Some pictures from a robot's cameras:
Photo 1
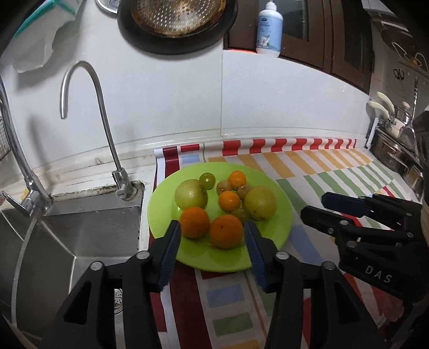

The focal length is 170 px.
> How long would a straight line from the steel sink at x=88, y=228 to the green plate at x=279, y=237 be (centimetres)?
~32.6 cm
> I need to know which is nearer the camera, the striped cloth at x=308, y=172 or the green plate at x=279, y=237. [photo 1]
the green plate
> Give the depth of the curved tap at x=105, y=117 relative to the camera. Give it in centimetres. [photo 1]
~20.4 cm
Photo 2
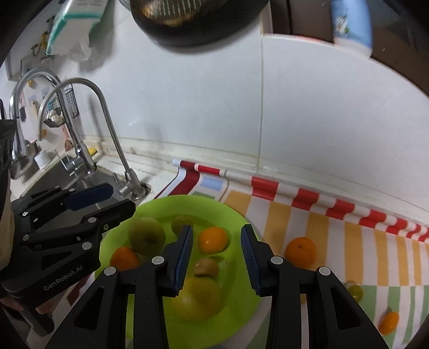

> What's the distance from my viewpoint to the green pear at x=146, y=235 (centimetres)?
~17.3 cm
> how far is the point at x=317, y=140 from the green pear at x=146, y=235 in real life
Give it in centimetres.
~25.0 cm
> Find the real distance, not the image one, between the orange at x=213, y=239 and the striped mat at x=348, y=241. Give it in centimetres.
~20.8 cm
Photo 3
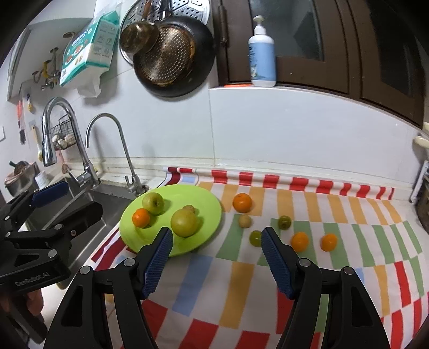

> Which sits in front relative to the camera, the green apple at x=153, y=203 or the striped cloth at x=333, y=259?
the striped cloth
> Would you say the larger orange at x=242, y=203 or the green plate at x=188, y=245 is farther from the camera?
the larger orange
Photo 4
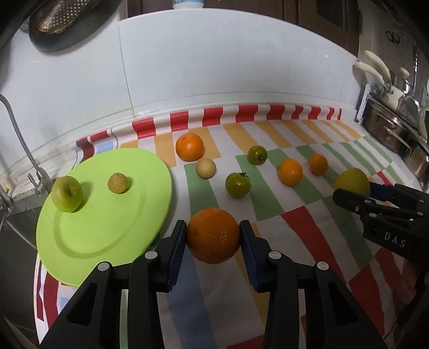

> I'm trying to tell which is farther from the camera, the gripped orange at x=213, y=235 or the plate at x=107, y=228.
the plate
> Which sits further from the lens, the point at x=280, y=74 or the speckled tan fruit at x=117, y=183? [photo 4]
the point at x=280, y=74
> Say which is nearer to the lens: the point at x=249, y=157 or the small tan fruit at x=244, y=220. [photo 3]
the small tan fruit at x=244, y=220
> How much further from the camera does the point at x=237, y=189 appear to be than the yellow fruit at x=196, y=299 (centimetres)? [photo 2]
~16.8 cm
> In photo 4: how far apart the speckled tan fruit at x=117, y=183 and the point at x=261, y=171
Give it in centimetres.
~18.9 cm
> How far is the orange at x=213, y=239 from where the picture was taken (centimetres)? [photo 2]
~18.4 cm
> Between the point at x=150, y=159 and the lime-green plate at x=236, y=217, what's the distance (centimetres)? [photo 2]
~24.6 cm
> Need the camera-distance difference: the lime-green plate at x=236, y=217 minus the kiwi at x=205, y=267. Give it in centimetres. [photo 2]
~6.2 cm
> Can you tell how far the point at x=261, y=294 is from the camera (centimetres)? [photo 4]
~11.3 cm
